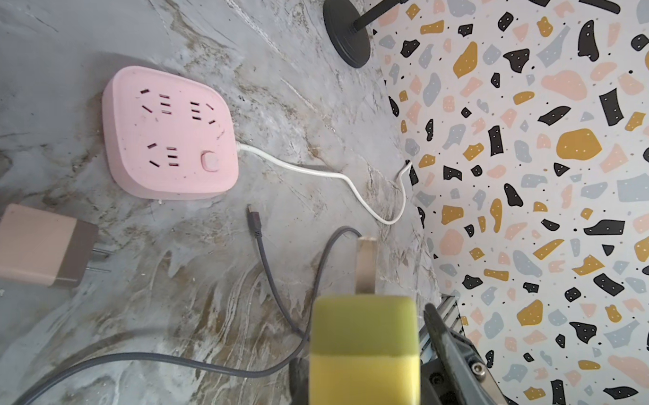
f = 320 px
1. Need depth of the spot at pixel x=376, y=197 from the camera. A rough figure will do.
around 0.54 meters
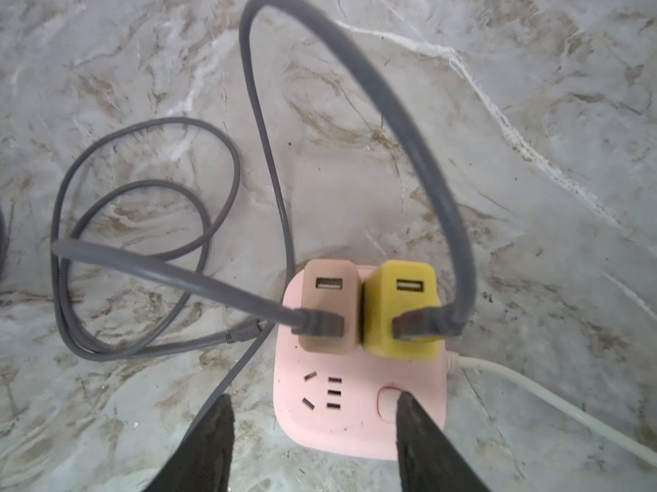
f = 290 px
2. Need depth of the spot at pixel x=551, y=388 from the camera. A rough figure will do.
around 0.18 meters
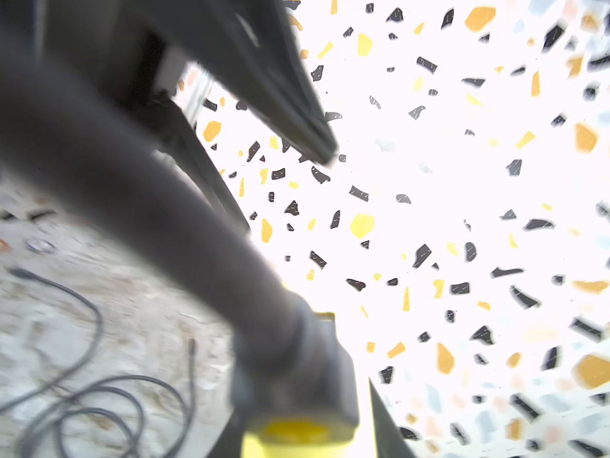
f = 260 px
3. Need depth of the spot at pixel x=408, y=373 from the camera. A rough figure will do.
around 0.57 meters
